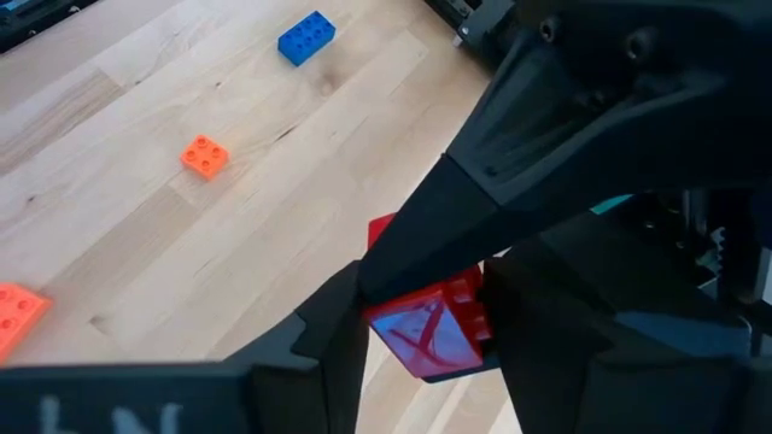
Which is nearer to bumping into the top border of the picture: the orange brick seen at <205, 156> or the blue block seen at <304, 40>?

the blue block

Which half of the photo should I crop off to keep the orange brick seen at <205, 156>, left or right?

right

